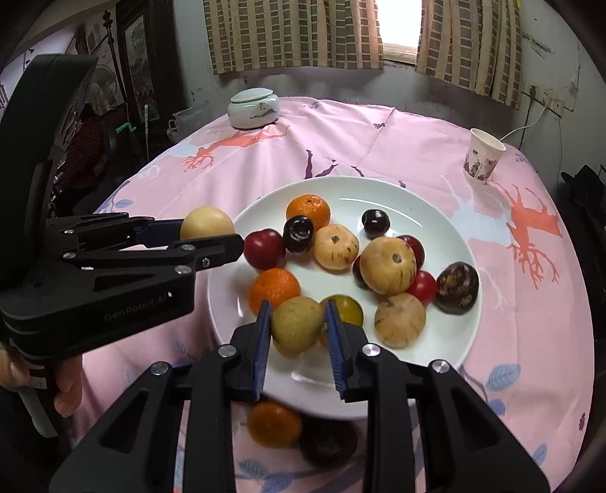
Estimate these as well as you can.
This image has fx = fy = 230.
In this shot, the vertical image direction of the white plate @ (302,384) with respect to the dark purple fruit @ (297,235) is down.
In the camera's frame, moving the white plate @ (302,384) to where the red fruit @ (264,247) is takes 3.4 cm left, 10.3 cm up and 5.3 cm forward.
The position of the small brownish-yellow fruit @ (335,244), relative to the red fruit @ (264,247) in the camera's left/right, up/down and forward/back directions, is 6.4 cm right, 0.3 cm up and 0.0 cm forward.
